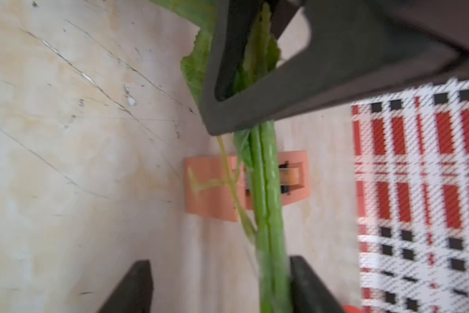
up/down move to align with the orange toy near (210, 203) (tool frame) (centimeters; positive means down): 5.6
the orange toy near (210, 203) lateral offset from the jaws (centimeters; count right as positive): -0.5
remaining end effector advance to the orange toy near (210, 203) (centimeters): 10.3
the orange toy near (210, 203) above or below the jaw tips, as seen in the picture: above
